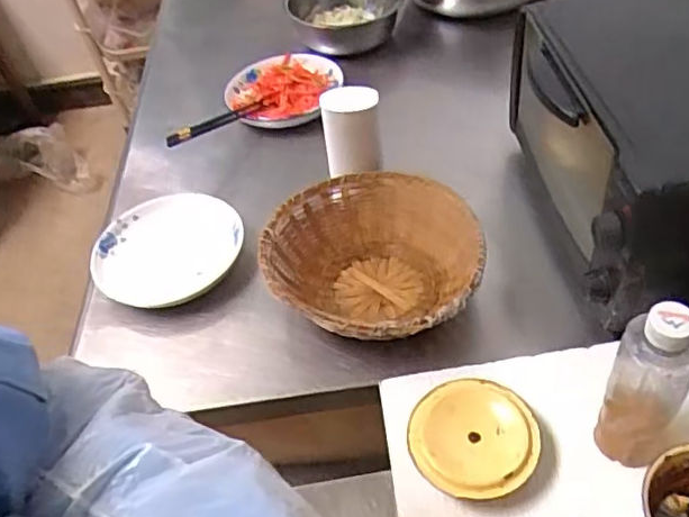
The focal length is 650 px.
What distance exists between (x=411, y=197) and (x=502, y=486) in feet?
1.23

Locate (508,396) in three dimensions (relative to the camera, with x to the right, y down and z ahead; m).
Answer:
(0.152, 0.127, 0.596)

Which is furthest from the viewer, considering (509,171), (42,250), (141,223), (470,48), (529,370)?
(42,250)

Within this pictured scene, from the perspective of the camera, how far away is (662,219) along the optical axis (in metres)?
0.55

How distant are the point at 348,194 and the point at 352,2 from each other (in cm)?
57.9

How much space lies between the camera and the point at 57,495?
11.13 inches

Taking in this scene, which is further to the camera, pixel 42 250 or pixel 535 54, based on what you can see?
pixel 42 250

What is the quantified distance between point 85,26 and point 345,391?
71.96 inches

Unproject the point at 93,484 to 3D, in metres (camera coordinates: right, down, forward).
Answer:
(-0.107, 0.097, 0.284)

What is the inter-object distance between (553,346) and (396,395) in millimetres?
170

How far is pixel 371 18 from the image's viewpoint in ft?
3.83

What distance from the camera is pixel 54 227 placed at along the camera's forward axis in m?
2.23

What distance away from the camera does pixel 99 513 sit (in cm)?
27.8

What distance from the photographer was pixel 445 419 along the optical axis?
59.4 cm

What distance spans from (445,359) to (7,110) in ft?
6.73

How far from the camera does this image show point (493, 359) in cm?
66.4

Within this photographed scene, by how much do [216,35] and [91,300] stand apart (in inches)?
40.76

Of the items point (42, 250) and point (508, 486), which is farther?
point (42, 250)

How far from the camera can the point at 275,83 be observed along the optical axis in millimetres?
1027

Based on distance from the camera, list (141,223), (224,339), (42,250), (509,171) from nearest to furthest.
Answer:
1. (224,339)
2. (141,223)
3. (509,171)
4. (42,250)

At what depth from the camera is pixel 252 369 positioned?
2.347ft

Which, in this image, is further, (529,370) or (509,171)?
(509,171)

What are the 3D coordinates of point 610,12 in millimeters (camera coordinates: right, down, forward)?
(287, -264, 686)
